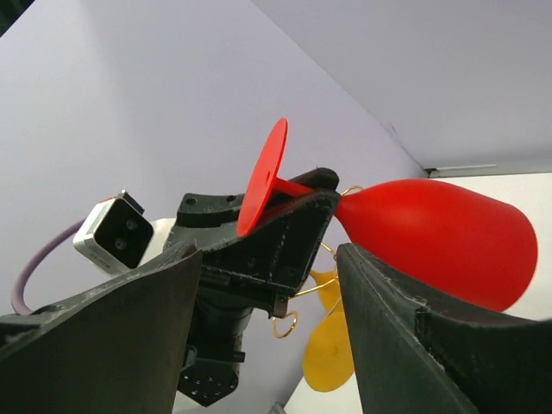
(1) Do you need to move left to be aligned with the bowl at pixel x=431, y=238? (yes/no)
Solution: No
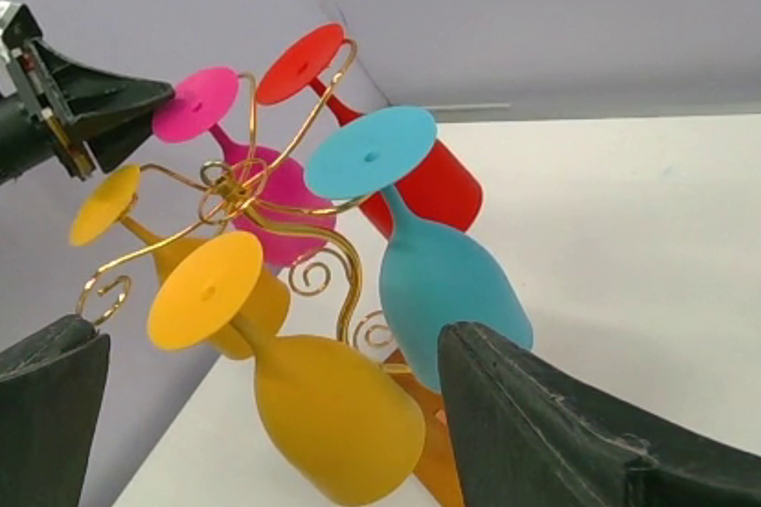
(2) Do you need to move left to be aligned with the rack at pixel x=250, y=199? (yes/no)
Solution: Yes
